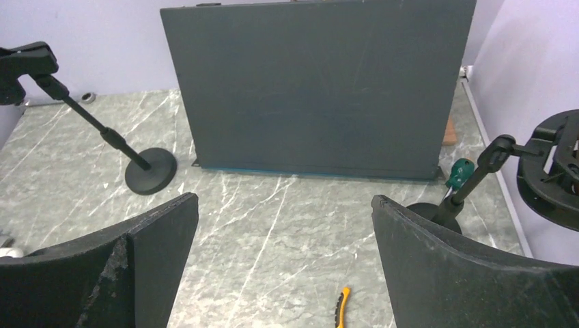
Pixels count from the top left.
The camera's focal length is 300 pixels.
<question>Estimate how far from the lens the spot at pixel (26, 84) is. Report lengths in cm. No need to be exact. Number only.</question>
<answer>76</answer>
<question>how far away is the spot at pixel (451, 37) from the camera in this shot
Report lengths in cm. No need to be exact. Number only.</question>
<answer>39</answer>
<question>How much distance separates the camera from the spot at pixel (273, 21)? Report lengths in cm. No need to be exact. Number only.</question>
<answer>42</answer>
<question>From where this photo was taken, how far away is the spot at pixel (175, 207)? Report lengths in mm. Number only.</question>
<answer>123</answer>
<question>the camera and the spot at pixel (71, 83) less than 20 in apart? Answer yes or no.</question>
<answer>No.</answer>
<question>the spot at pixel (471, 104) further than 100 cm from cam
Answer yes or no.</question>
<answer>No.</answer>
